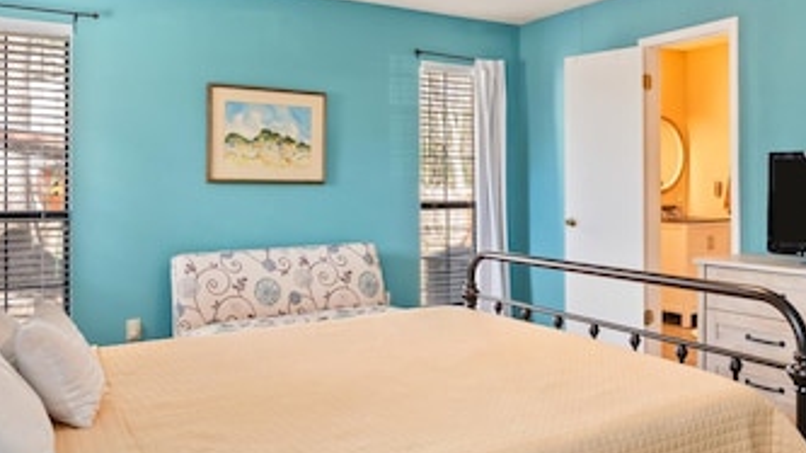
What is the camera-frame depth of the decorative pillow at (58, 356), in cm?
150.9
